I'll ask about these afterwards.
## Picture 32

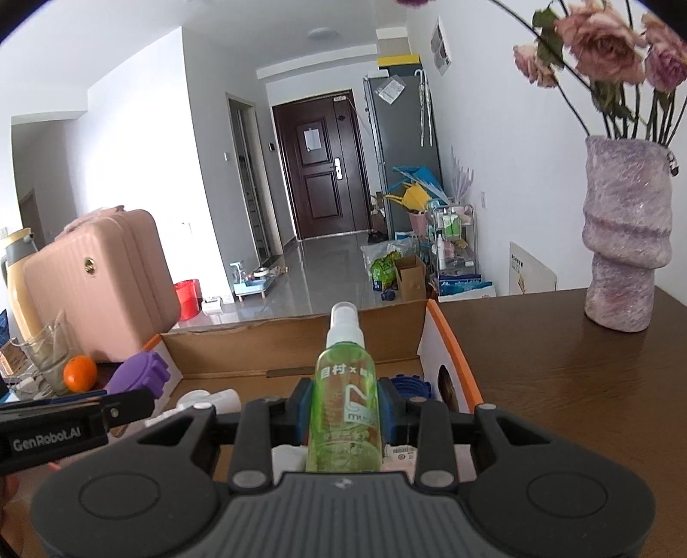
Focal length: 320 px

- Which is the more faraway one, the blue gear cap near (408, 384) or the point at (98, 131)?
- That would be the point at (98, 131).
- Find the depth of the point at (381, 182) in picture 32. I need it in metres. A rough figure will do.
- 2.75m, roughly.
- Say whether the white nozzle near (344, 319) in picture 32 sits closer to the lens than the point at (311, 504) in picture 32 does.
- no
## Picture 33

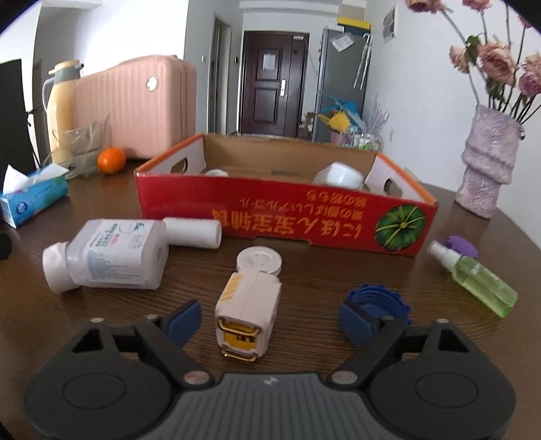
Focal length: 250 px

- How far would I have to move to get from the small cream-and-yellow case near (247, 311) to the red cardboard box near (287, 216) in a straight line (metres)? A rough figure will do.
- Looks like 0.13m.
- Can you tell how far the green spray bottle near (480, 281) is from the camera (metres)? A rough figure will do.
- Looks like 0.20m.
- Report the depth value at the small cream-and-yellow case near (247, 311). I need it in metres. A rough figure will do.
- I'd estimate 0.14m.
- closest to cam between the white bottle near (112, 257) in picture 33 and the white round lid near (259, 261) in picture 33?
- Going with the white bottle.
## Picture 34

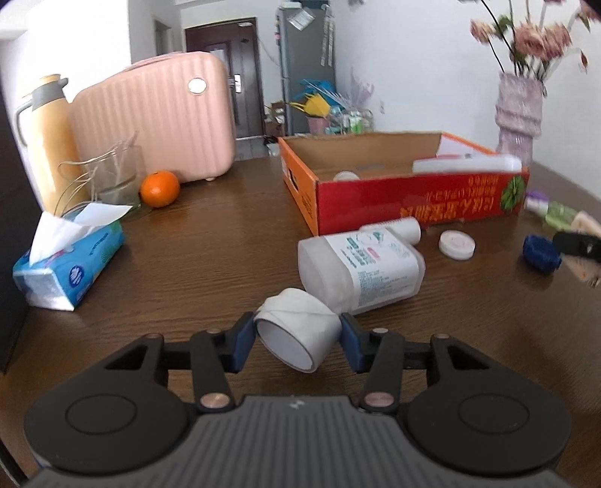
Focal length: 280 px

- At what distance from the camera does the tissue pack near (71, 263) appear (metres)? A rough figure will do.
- Roughly 0.22m from the viewpoint.
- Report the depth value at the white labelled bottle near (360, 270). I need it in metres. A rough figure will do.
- I'd estimate 0.19m.
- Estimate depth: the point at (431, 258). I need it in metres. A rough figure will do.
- It's 0.26m away.
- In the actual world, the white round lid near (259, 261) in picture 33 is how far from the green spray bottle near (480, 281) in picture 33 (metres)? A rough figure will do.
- Estimated: 0.24m.
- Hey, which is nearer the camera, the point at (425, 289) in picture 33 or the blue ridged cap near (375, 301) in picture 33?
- The closer one is the blue ridged cap near (375, 301) in picture 33.
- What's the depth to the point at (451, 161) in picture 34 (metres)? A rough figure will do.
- Approximately 0.32m.
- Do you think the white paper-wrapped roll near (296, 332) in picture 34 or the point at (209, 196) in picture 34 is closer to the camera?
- Should be the white paper-wrapped roll near (296, 332) in picture 34.
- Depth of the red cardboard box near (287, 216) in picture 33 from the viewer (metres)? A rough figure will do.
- That's 0.25m.
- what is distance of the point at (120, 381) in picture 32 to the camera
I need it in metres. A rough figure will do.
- About 0.17m.
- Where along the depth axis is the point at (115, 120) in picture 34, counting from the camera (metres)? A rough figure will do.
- Estimated at 0.37m.
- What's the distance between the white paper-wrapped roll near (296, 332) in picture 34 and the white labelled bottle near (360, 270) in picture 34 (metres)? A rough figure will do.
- Somewhere around 0.08m.
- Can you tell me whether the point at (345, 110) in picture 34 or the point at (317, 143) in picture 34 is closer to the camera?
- The point at (317, 143) in picture 34 is closest.
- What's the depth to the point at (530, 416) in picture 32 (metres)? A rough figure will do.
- The depth is 0.24m.
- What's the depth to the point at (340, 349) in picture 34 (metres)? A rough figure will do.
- Around 0.18m.
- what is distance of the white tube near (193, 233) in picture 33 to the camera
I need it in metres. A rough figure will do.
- Roughly 0.23m from the viewpoint.
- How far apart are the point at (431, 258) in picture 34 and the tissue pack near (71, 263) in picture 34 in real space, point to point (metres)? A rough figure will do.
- Best guess: 0.37m.
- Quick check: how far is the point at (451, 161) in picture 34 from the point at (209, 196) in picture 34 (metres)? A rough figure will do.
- 0.36m or so.
